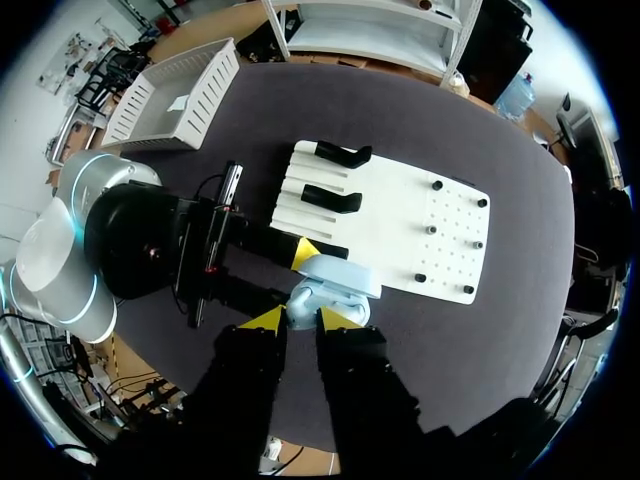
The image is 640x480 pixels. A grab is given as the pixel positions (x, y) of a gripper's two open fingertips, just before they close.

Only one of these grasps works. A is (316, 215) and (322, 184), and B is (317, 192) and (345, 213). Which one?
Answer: A

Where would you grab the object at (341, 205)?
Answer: [[327, 219], [335, 186]]

